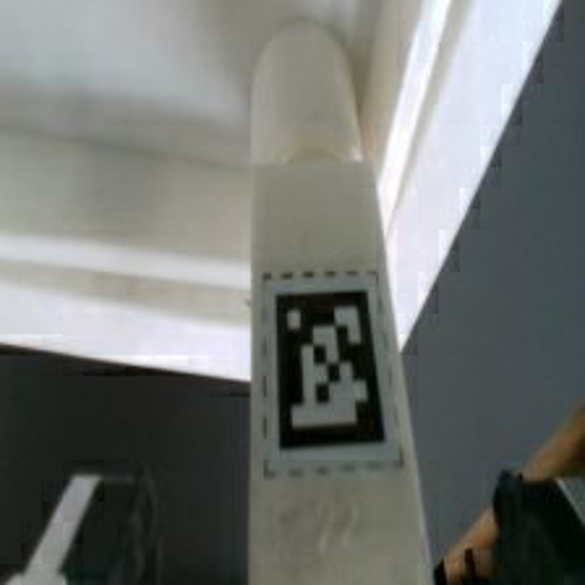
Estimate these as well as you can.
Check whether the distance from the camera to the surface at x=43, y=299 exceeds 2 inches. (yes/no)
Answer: yes
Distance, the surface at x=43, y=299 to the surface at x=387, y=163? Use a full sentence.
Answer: The distance of the surface at x=43, y=299 from the surface at x=387, y=163 is about 4.4 inches.
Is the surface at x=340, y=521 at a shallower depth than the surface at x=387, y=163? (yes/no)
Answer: yes
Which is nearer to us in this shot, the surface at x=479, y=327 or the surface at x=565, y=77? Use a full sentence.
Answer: In the depth comparison of the surface at x=479, y=327 and the surface at x=565, y=77, the closer one is the surface at x=565, y=77.
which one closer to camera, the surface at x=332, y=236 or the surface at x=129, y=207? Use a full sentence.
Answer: For the surface at x=332, y=236 versus the surface at x=129, y=207, closer to the camera is the surface at x=332, y=236.
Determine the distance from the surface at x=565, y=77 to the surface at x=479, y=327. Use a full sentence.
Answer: The surface at x=479, y=327 lies at a distance from the surface at x=565, y=77 of about 3.2 inches.
